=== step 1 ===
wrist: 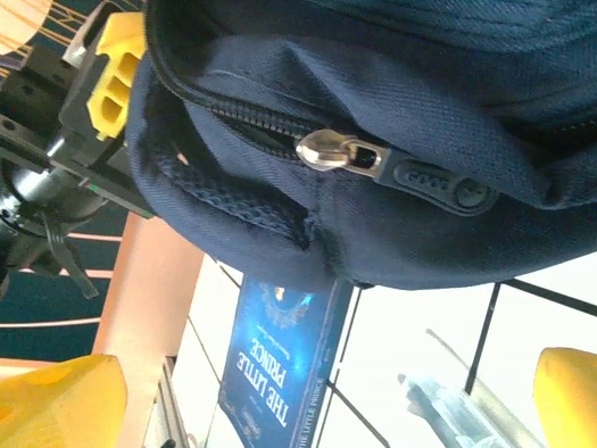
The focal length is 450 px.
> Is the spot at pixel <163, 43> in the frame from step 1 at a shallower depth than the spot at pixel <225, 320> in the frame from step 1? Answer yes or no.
yes
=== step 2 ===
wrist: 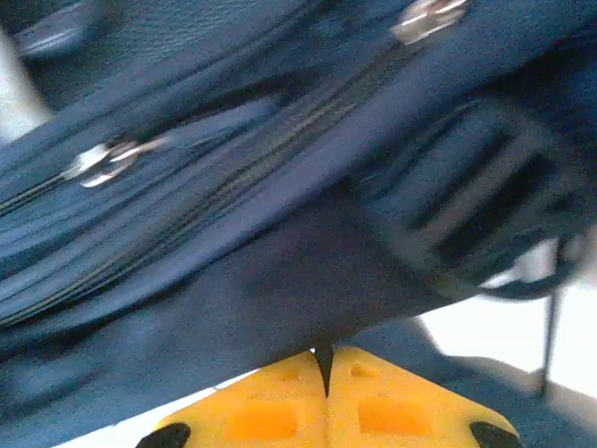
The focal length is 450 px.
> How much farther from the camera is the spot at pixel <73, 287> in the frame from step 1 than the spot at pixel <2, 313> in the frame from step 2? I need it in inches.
21.9
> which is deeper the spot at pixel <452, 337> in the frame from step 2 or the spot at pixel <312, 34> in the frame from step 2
spot at pixel <452, 337> in the frame from step 2
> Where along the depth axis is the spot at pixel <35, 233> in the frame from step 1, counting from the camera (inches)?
10.6
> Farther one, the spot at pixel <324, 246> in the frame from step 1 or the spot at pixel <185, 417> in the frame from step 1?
spot at pixel <185, 417> in the frame from step 1
